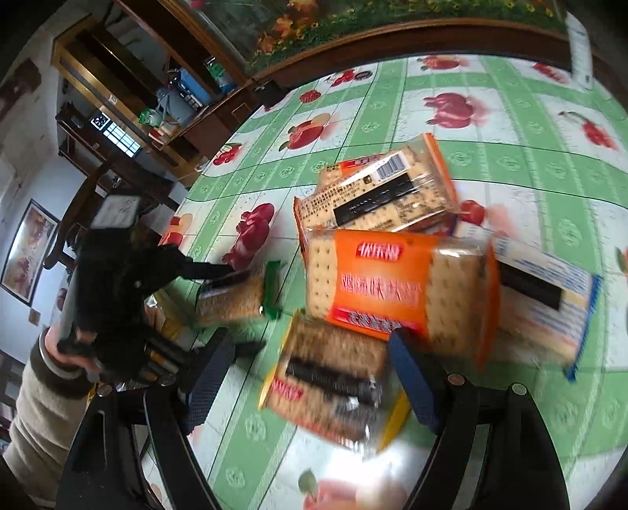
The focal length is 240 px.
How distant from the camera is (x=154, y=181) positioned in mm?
2964

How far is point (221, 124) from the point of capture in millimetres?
1184

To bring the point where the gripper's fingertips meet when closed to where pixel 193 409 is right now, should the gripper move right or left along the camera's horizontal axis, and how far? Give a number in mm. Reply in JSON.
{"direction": "left", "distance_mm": 42}

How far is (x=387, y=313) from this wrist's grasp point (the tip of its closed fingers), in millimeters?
42

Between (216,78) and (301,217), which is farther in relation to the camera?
(216,78)

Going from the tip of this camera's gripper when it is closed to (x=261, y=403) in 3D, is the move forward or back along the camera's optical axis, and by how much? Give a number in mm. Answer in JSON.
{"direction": "forward", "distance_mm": 26}

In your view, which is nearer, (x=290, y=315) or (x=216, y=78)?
(x=290, y=315)

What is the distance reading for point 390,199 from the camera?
0.473 ft

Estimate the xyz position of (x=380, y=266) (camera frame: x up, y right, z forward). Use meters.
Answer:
(-0.001, 0.035, 0.118)

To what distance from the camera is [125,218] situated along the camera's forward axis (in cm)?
10.7

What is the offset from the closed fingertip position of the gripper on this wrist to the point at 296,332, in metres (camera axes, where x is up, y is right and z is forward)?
(-0.007, -0.011, 0.024)

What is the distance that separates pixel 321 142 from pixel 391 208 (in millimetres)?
185

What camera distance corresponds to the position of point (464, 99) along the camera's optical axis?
196 mm

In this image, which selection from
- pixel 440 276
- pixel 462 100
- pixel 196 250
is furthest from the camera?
pixel 196 250

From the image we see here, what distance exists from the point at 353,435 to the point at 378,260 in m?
0.095

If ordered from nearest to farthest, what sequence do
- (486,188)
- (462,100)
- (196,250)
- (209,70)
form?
(486,188) < (462,100) < (196,250) < (209,70)

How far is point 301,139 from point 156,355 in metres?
0.310

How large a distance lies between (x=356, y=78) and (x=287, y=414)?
491 mm

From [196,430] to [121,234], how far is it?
0.189 metres

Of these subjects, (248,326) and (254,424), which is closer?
(254,424)

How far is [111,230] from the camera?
0.097m

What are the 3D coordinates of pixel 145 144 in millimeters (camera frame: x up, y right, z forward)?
(1059, -1452, 1561)

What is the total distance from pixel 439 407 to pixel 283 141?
1.210 feet

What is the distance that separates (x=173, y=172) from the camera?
1.971 meters

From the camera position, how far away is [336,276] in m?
0.135

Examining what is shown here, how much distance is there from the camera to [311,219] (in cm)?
17.8

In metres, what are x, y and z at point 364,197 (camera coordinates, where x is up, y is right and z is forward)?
(0.045, 0.036, 0.154)
